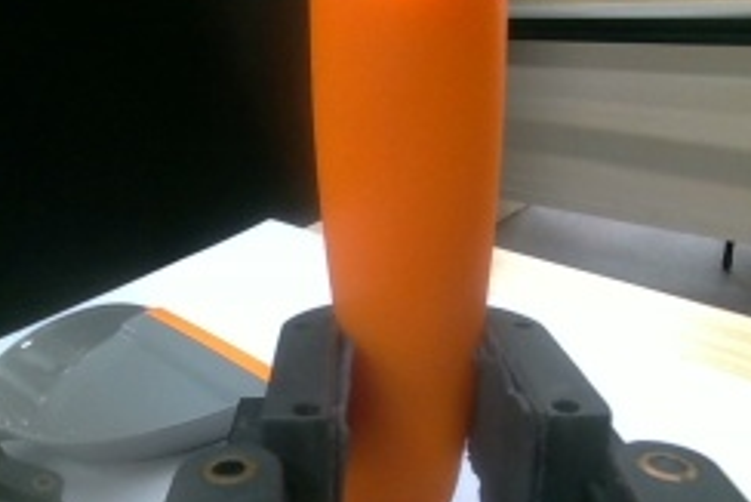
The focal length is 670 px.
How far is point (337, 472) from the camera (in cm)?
7.5
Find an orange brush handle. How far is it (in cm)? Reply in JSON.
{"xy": [407, 29], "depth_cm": 7.3}
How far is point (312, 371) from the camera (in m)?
0.081
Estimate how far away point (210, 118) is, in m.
0.866
